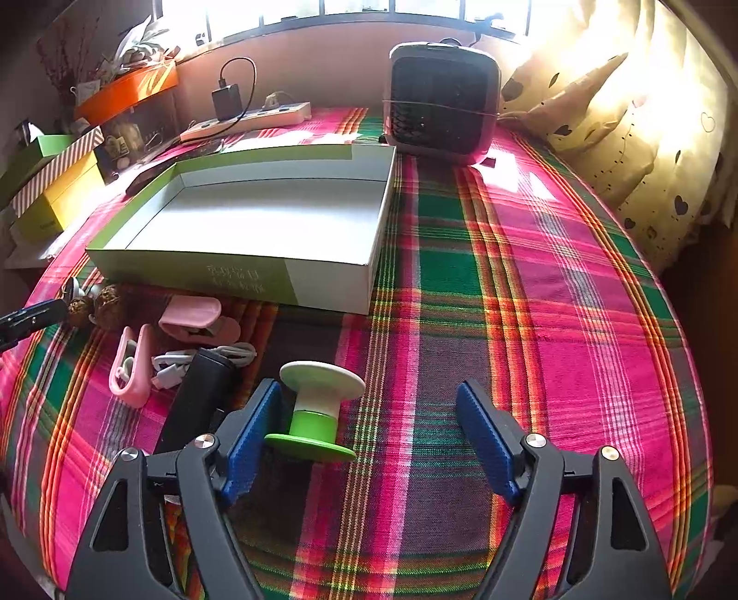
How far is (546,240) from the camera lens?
19.0 cm

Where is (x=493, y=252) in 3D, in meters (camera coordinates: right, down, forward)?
(0.086, -0.039, 0.178)

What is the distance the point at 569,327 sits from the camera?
0.140 m

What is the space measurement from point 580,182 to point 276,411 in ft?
1.438

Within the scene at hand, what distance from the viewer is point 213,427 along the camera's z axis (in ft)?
0.306

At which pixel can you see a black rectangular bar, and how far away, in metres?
(199, 402), 0.093 metres

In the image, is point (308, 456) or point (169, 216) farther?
point (169, 216)

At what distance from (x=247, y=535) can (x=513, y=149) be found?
48.8cm

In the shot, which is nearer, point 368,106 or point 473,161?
point 473,161

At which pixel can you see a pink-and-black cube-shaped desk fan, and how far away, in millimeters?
(443, 102), 211 millimeters

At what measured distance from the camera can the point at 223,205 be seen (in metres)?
0.220

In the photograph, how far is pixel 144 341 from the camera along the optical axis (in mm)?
120

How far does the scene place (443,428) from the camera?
111 millimetres

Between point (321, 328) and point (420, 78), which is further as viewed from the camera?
point (420, 78)

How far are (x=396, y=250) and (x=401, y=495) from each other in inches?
5.51

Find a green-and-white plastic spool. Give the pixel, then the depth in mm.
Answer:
(316, 411), 95 mm

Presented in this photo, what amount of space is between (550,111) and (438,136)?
0.313m

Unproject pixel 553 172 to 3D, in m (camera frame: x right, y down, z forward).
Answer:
(0.251, -0.185, 0.289)

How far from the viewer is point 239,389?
12.2 cm

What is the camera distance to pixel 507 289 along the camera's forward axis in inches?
6.23

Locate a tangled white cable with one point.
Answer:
[181,358]
